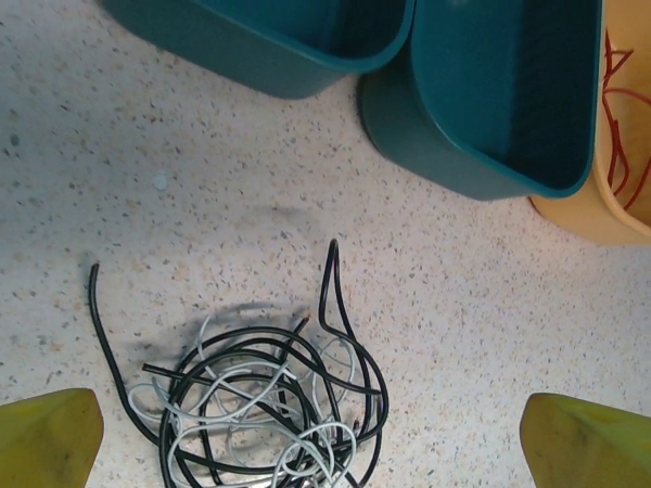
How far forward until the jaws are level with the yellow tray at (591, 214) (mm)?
Still 230 mm.
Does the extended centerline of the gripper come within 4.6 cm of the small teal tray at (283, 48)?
No.
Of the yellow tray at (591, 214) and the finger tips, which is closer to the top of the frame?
The yellow tray at (591, 214) is closer to the top edge than the finger tips.
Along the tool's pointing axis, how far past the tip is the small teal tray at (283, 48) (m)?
Something like 0.134 m.
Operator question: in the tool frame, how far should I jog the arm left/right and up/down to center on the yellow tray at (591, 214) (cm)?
The alignment correction needed for the yellow tray at (591, 214) in the gripper frame is 21.0 cm right and 3.9 cm down.
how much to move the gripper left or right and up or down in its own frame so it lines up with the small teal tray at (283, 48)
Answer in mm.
The gripper should go 12 mm left and 72 mm up.
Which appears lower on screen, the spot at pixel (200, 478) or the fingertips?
The spot at pixel (200, 478) is lower in the photo.
